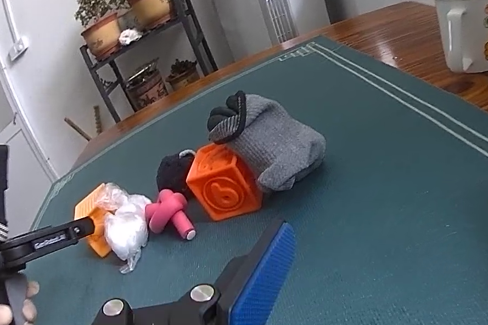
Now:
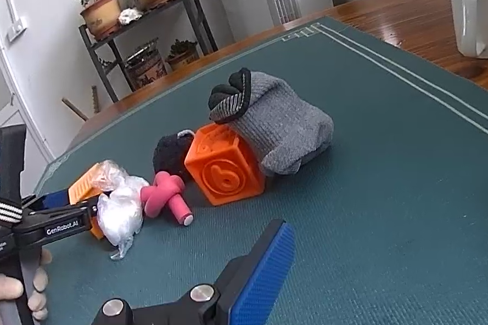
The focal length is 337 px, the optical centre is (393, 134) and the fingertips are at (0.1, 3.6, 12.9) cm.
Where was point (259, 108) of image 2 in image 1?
[255, 128]
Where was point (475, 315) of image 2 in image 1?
[455, 318]
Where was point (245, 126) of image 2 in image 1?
[241, 145]
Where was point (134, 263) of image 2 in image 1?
[138, 277]
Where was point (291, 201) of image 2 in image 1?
[287, 215]
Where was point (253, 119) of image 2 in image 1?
[249, 139]
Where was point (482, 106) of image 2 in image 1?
[468, 120]
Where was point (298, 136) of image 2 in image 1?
[291, 154]
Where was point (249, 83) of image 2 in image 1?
[244, 106]
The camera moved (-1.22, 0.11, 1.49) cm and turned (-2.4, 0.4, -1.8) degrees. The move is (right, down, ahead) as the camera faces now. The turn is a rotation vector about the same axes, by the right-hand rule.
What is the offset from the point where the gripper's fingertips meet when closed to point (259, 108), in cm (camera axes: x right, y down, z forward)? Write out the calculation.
Match in image 1: (255, 128)
Lens distortion: small
Corrected for the turn = (255, 128) rotated by (2.4, -0.4, 1.8) degrees = (252, 109)
Disparity in x = 252 - 259 = -7 px, too small to triangulate
Depth by eye ≈ 23.7 cm
Right of the camera ≈ -9.9 cm
Down from the camera ≈ -2.0 cm
From the fingertips = (right, down, depth) - fingertips = (-9.9, -2.0, 23.7) - (0.1, 3.6, 12.9) = (-10.0, -5.6, 10.8) cm
Between the fingers? no
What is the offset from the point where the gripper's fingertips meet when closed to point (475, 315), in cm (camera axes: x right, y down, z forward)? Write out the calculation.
Match in image 1: (455, 318)
Lens distortion: too large to triangulate
Depth by eye ≈ 15.3 cm
Right of the camera ≈ 4.3 cm
Down from the camera ≈ 9.4 cm
From the fingertips = (right, down, depth) - fingertips = (4.3, 9.4, 15.3) - (0.1, 3.6, 12.9) = (4.2, 5.8, 2.4) cm
Between the fingers? no
